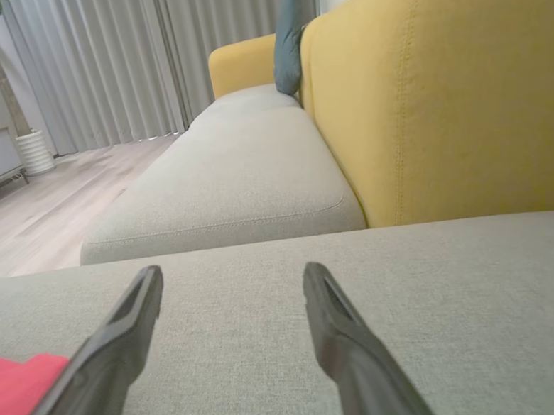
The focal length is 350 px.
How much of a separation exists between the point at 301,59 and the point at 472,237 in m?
1.529

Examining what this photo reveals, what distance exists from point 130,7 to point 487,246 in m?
3.922

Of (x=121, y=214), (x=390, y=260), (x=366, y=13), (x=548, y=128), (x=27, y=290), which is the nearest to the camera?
(x=390, y=260)

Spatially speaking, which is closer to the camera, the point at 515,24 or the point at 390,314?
the point at 390,314

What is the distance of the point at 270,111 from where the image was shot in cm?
151.1

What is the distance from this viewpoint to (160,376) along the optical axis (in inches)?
9.84

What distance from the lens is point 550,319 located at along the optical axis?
0.271m

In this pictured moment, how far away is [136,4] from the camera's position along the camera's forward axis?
336.7 cm

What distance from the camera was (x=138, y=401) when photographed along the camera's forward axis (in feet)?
0.758

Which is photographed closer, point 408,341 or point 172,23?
point 408,341

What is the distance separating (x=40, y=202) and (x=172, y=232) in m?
2.126

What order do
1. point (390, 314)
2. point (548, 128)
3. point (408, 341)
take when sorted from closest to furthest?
point (408, 341), point (390, 314), point (548, 128)

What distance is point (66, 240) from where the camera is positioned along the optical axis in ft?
5.055

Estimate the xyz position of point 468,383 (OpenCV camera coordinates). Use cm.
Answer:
(12.2, 11.2, 22.6)

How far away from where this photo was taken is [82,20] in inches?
133.40

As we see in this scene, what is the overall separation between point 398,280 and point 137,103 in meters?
3.921

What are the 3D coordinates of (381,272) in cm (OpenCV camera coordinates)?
(9.9, 6.4, 34.8)

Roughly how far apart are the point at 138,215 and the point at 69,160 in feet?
11.404

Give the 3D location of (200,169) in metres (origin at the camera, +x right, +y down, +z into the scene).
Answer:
(-0.185, -0.092, 0.844)

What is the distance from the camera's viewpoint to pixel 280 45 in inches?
73.26

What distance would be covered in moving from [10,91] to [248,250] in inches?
143.59

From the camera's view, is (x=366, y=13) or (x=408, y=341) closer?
(x=408, y=341)

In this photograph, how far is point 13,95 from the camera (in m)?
3.021
